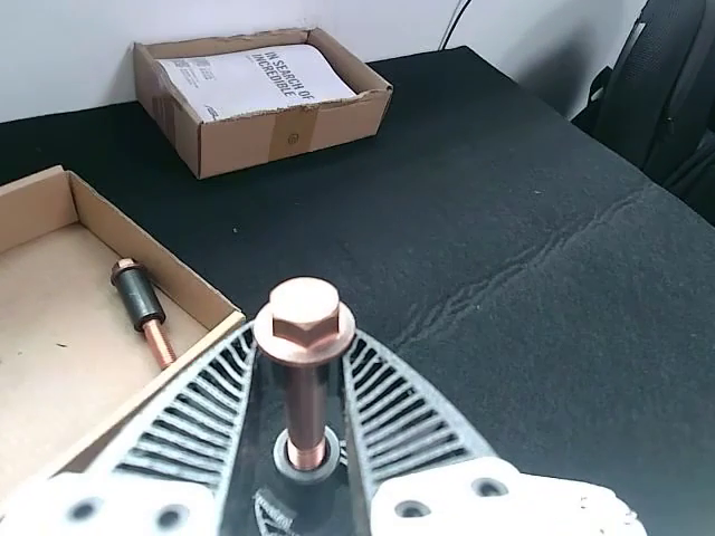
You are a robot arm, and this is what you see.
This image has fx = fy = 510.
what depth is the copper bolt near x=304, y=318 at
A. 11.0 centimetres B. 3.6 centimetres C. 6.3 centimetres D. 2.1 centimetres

A.

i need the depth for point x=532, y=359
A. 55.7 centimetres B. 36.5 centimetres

B.

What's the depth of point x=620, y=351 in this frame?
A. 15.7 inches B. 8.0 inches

A.

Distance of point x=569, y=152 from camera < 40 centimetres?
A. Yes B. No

B.

